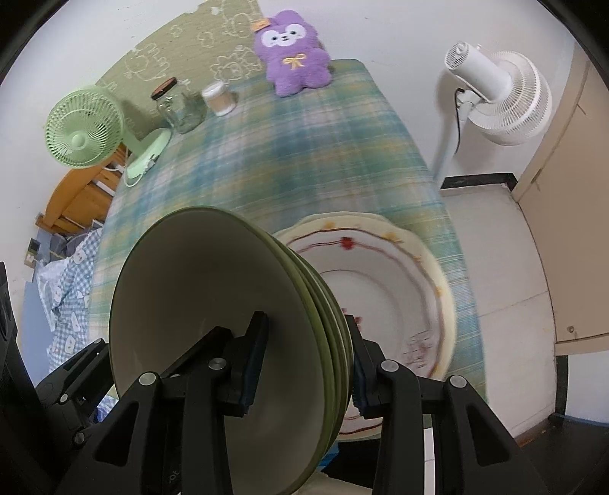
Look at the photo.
(1) For this image, determine the depth of the surface at [112, 263]. Measure in m. Use a full sentence.
Solution: The camera sees the surface at [112, 263] at a depth of 0.380m.
(2) Tell me the distance from the viewpoint to the surface at [201, 332]. Measure in m. Use a full sentence.
Solution: The range from the camera to the surface at [201, 332] is 0.130m.
(3) Compare the depth of the surface at [363, 130] and the surface at [494, 263]; which is closer to the camera? Use a full sentence.
Solution: Measured from the camera, the closer of the surface at [363, 130] and the surface at [494, 263] is the surface at [363, 130].
(4) So how far away from us is the surface at [437, 383] in this picture in m? Use a full sentence.
Solution: The z-distance from the camera to the surface at [437, 383] is 0.069m.
(5) Of the surface at [364, 434] and the surface at [144, 305], which is a longer way from the camera? Use a full sentence.
Solution: Seen from the camera, of the surface at [364, 434] and the surface at [144, 305] the further one is the surface at [364, 434].
(6) What is the true 3D distance from the surface at [364, 434] to the surface at [201, 332] in m? Use a full sentence.
Solution: From the surface at [364, 434] to the surface at [201, 332] it is 0.143m.
